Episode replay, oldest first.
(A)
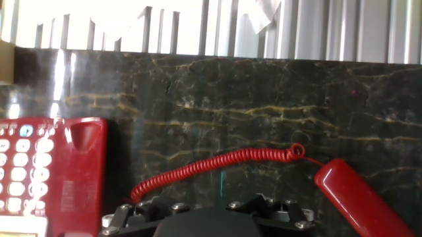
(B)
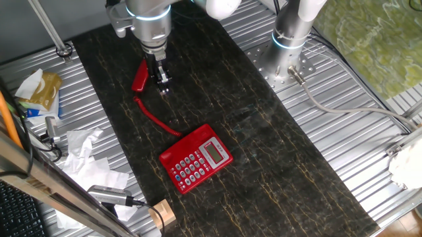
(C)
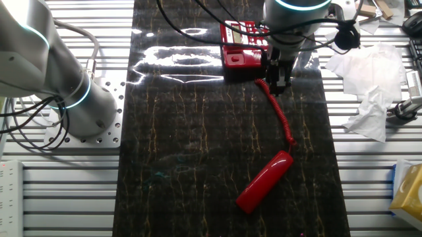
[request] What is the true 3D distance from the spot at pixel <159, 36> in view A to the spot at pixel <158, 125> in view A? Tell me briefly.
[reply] About 11.5 cm.
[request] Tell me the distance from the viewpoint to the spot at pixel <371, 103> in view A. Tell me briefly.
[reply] That's 39.2 cm.
